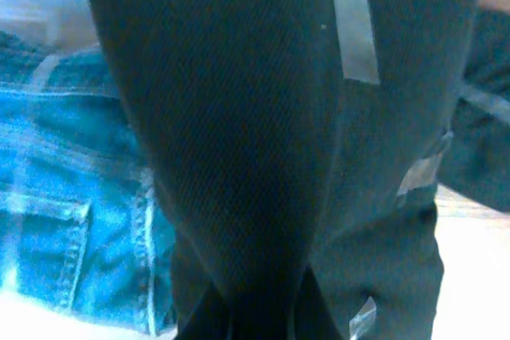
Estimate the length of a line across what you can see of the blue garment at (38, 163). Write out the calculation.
Real size ≈ 18.3 cm
Edge pixels: (38, 46), (38, 299)
Size in the image = 299 − 46 = 253 px
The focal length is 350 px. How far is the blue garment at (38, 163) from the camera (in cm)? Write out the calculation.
Distance = focal length × real size / size in the image = 350 × 18.3 / 253 = 25.3 cm
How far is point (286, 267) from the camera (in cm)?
8.1
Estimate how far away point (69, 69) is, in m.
0.242
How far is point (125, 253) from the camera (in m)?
0.238
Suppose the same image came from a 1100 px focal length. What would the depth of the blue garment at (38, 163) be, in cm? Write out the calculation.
Distance = focal length × real size / size in the image = 1100 × 18.3 / 253 = 79.6 cm
